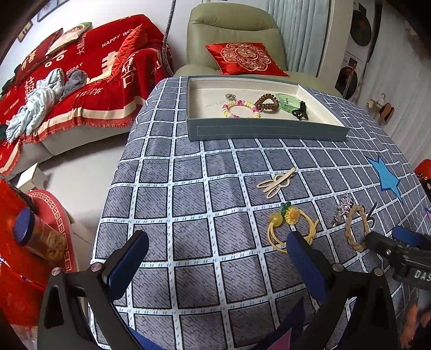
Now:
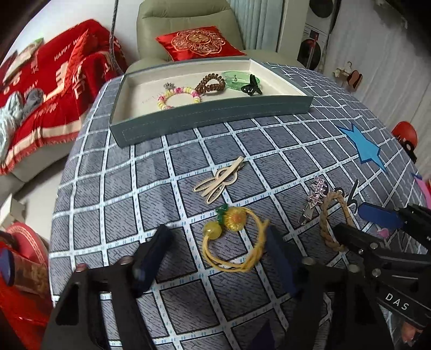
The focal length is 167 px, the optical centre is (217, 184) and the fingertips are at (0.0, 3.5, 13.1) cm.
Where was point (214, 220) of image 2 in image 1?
[274, 212]
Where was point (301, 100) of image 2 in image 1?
[339, 130]
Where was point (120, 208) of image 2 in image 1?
[190, 190]
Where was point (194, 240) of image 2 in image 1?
[256, 223]
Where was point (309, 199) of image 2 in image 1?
[340, 208]
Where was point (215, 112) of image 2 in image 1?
[272, 128]
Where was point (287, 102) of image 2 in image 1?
[328, 130]
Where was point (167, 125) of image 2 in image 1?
[233, 131]
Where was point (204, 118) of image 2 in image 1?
[264, 132]
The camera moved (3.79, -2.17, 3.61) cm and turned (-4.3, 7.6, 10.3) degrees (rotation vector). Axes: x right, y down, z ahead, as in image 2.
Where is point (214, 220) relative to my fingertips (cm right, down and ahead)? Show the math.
In image 1: (274, 212)
Lens distortion: too large to triangulate
Estimated depth ≈ 12.8 cm
Right of the camera = (x - centre x) · depth / focal length = (214 - 217) · 12.8 / 167 = -0.2 cm
Down from the camera = (y - centre y) · depth / focal length = (220 - 184) · 12.8 / 167 = 2.8 cm
Offset = (right, down, depth) - fingertips = (-0.2, 2.8, 12.8) - (0.0, 3.5, 13.1) = (-0.2, -0.7, -0.3) cm
Would closing now pinch that exact spot? yes
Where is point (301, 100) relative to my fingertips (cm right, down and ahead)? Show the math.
In image 1: (339, 130)
Lens distortion: too large to triangulate
Estimated depth ≈ 20.4 cm
Right of the camera ≈ 12.6 cm
Down from the camera ≈ -12.6 cm
Offset = (right, down, depth) - fingertips = (12.6, -12.6, 20.4) - (0.0, 3.5, 13.1) = (12.6, -16.1, 7.3) cm
Would closing now pinch that exact spot? no
